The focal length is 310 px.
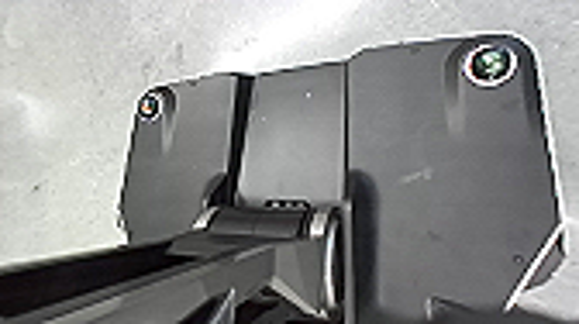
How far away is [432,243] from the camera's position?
1.210 feet

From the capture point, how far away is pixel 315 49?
783 mm

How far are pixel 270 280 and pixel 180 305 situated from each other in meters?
0.08

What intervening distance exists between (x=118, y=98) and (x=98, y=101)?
0.215ft

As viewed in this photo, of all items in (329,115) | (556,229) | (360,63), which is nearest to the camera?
(556,229)

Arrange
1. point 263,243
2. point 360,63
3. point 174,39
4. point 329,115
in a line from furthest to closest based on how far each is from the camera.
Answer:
point 174,39
point 329,115
point 360,63
point 263,243

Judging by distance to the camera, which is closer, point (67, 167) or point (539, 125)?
point (539, 125)

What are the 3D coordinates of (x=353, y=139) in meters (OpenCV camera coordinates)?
(0.090, -0.031, 0.432)

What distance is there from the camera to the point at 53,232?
3.560 ft

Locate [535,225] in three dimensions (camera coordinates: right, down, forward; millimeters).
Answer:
(271, 70, 340)

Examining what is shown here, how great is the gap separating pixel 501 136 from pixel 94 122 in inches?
44.47

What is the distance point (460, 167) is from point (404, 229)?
101mm

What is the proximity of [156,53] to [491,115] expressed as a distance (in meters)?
0.90

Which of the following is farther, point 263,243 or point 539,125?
point 539,125

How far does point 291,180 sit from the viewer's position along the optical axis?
1.606 ft

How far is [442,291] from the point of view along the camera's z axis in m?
0.35

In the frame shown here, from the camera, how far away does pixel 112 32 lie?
1.00 meters

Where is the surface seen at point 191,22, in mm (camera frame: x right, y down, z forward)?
(-293, -421, 936)

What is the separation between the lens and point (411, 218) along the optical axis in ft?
1.25

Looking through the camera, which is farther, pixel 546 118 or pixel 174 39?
pixel 174 39

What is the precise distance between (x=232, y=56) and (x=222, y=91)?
1.280 ft

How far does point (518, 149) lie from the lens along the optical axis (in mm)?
361

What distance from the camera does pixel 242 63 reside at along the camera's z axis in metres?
0.87
